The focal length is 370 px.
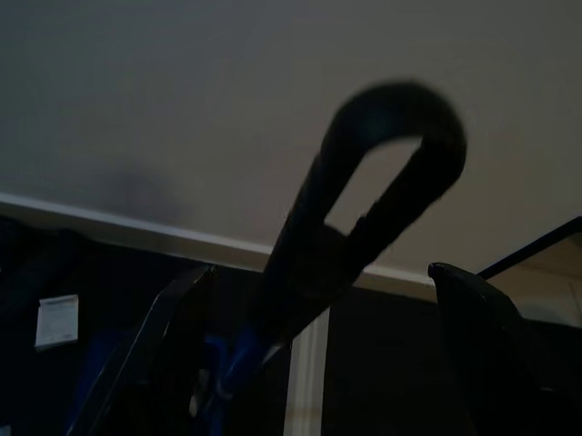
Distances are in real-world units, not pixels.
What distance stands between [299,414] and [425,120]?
71.6cm

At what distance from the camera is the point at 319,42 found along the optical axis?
357 millimetres

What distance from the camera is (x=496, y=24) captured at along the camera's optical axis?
0.325 meters

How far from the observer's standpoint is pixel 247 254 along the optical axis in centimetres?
72.1

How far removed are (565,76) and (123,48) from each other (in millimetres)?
450

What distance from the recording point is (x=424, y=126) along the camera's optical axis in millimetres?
49

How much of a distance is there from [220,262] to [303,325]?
0.667 meters

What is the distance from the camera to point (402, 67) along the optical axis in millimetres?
368

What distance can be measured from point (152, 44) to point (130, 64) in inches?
1.67

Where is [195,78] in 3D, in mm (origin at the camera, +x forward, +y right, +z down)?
(405, -104, -150)

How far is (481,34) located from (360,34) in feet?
0.361

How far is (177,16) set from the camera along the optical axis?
349 millimetres

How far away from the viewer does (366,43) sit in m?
0.352

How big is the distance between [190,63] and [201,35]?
1.43 inches

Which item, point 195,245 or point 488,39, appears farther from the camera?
point 195,245

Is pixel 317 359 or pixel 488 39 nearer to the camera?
pixel 488 39

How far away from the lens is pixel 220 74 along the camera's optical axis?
0.398 m

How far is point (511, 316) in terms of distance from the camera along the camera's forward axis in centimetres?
7.6

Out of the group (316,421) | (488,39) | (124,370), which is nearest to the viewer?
(124,370)

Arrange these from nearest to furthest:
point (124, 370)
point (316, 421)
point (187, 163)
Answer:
point (124, 370)
point (187, 163)
point (316, 421)

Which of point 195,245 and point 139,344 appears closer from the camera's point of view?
point 139,344

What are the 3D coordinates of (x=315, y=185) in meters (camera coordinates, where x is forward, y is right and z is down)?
(0.062, 0.004, -0.005)

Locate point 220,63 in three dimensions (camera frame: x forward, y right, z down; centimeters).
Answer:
(38.6, -7.3, -16.0)
